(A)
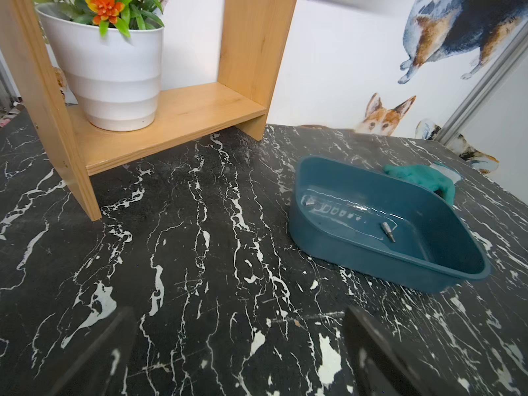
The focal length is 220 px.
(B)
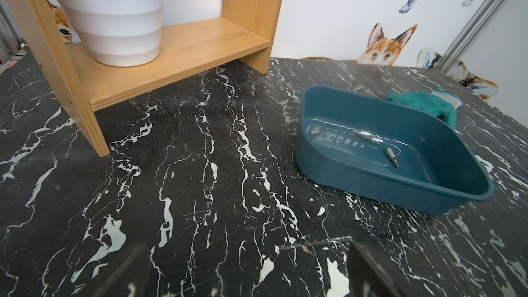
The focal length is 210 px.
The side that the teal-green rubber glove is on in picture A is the right.
